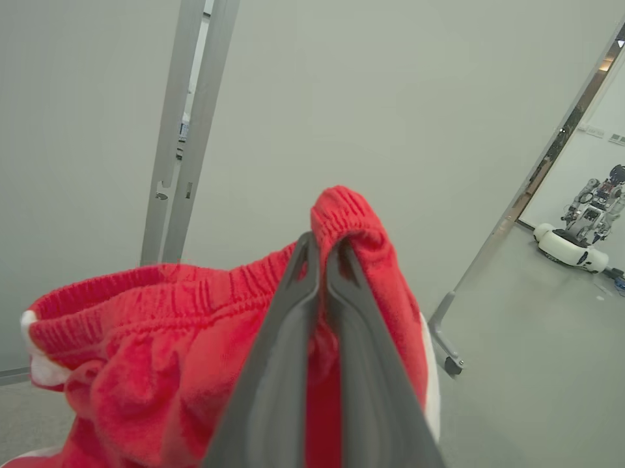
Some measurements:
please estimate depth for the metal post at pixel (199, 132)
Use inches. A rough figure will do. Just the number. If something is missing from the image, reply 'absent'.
22
